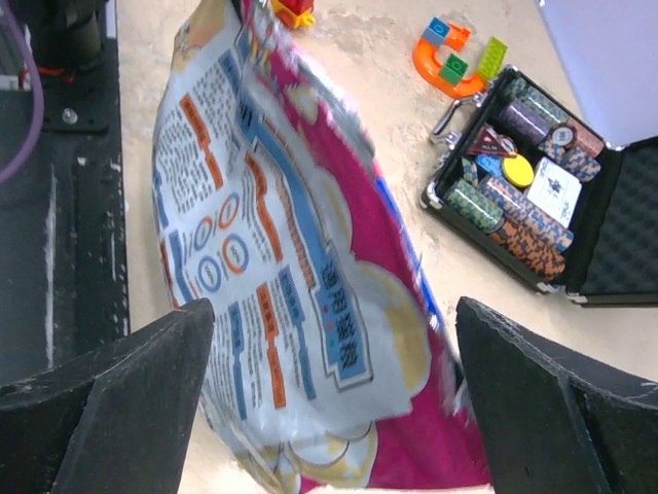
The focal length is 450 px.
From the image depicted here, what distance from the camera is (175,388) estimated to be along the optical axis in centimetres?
11.3

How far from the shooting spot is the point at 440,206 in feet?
1.76

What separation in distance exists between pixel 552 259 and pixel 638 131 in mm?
320

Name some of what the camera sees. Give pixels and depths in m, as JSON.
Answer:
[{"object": "bag", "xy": [284, 237], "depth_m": 0.243}]

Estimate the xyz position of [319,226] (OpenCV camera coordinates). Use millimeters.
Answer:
(-5, -10, 214)

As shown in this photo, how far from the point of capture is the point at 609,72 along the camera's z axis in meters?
0.73

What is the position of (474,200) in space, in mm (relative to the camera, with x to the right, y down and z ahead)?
(176, -57, 538)

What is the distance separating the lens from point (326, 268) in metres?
0.21

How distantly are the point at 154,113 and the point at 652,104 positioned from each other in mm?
709

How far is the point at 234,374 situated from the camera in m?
0.27

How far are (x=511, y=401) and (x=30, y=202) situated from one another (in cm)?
46.3

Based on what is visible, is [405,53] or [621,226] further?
[405,53]

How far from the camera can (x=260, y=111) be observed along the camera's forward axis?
23.7cm

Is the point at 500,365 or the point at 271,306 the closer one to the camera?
the point at 500,365

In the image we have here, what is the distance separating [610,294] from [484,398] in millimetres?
474

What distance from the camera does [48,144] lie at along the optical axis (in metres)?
0.45

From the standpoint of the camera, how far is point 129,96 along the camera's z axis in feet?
1.64

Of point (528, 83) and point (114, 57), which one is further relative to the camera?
point (528, 83)
